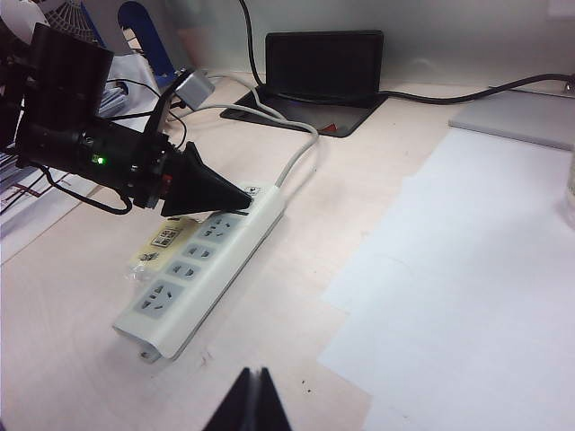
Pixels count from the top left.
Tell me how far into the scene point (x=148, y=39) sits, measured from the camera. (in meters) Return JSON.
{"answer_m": 0.845}
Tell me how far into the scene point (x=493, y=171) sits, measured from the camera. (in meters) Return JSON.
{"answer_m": 0.403}
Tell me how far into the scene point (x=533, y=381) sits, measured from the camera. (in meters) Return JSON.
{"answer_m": 0.252}
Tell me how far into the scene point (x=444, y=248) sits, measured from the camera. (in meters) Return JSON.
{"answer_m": 0.348}
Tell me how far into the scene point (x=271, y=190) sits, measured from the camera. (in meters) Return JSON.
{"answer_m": 0.425}
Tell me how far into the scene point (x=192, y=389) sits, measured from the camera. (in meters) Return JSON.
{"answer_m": 0.314}
